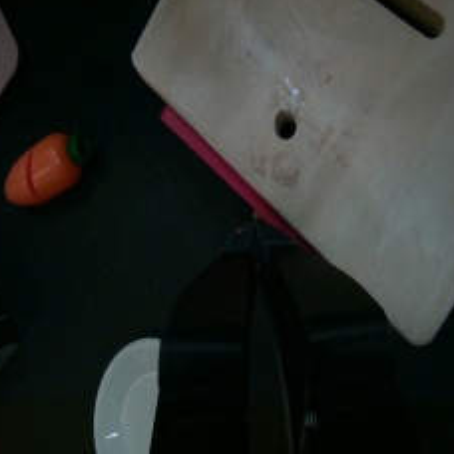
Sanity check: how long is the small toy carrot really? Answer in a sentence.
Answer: At its longest, the small toy carrot measures roughly 3 inches.
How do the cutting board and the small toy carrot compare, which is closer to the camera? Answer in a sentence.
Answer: In the depth comparison of the cutting board and the small toy carrot, the closer one is the cutting board.
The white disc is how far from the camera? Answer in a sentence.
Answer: The white disc has a depth from the camera of 10 inches.
